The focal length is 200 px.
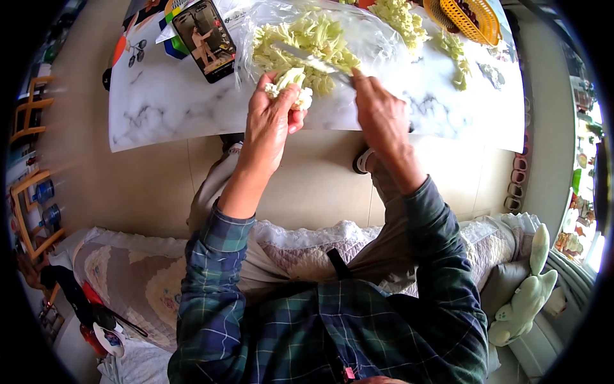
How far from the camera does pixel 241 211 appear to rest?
0.235 metres

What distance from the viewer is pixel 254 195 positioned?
0.791 feet

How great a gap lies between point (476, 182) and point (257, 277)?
1291mm

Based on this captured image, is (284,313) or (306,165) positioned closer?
(284,313)

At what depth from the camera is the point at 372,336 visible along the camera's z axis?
0.207 meters

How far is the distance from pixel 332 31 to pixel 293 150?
0.580 m

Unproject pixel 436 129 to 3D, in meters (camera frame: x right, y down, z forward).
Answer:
(0.272, -0.121, 0.342)

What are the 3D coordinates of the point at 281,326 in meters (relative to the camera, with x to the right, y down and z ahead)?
(-0.040, 0.206, 0.235)

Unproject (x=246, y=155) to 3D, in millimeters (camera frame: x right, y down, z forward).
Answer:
(-66, -34, 203)

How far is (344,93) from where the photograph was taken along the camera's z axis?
0.298 metres

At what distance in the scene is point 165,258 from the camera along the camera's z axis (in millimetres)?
570

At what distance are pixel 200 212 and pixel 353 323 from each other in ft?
1.035

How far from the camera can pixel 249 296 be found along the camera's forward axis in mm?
378

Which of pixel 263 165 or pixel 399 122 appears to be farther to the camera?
pixel 399 122

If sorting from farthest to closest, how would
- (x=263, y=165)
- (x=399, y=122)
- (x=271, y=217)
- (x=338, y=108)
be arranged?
(x=271, y=217) > (x=338, y=108) > (x=399, y=122) > (x=263, y=165)

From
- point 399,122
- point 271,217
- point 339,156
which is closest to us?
point 399,122

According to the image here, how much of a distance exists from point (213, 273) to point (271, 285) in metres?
0.212

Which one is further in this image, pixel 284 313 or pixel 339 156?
pixel 339 156

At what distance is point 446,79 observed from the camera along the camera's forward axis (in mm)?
308

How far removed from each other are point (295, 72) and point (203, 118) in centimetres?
19.9

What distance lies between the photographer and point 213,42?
0.734ft

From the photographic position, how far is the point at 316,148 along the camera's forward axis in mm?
795

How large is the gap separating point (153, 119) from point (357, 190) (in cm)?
79.0
